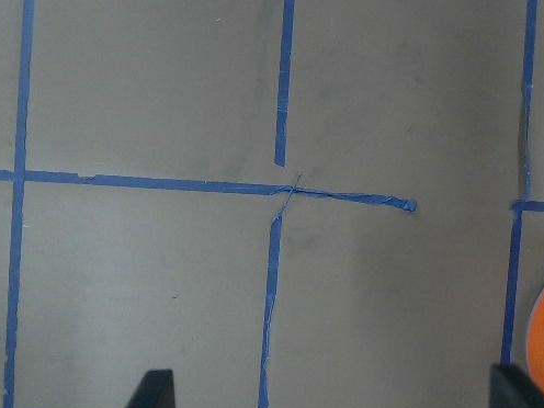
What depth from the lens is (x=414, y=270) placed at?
493 millimetres

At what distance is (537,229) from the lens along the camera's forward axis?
492mm

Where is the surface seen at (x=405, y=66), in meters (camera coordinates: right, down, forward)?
(0.128, -0.132, 0.482)

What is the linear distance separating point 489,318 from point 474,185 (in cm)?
13.2

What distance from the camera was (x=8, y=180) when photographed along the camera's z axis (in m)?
0.485

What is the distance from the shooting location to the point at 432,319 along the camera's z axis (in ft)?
1.625

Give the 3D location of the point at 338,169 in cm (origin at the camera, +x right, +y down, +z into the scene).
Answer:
(6.4, -3.3, 48.7)

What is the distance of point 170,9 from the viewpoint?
47.8 cm

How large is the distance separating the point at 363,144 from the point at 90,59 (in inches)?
10.59

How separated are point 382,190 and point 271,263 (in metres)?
0.128

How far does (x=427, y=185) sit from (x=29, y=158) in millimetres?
379

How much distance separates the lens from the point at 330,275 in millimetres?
492

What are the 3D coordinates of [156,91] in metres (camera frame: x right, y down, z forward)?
(-0.109, -0.106, 0.482)

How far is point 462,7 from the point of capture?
48.0 cm

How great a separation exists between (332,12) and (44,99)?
0.283 metres

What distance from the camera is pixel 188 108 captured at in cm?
48.3

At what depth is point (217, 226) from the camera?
19.24 inches

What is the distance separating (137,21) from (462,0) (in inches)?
12.18
